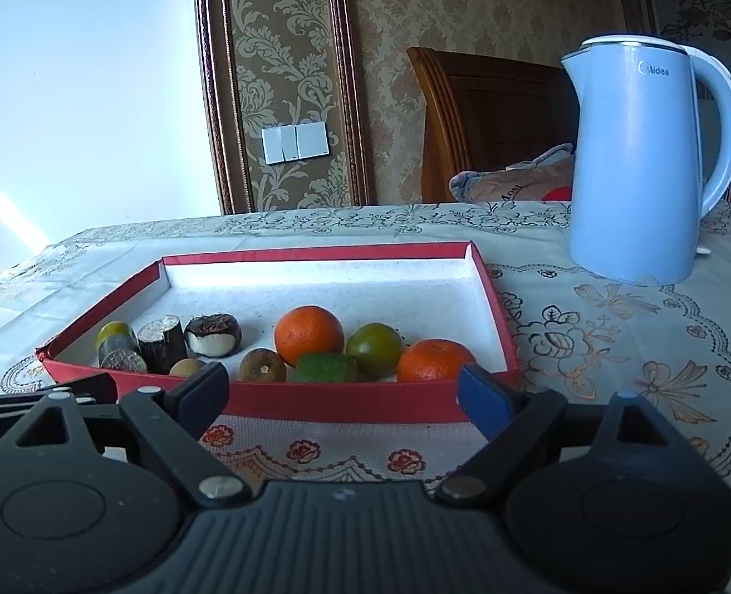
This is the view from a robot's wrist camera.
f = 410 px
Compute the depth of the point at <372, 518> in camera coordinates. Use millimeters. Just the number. 53
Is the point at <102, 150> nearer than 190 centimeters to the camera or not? yes
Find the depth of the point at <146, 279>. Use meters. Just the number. 0.373
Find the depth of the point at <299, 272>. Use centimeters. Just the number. 38.5
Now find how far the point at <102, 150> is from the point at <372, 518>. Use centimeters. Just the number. 103.4
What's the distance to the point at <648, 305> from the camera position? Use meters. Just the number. 0.291
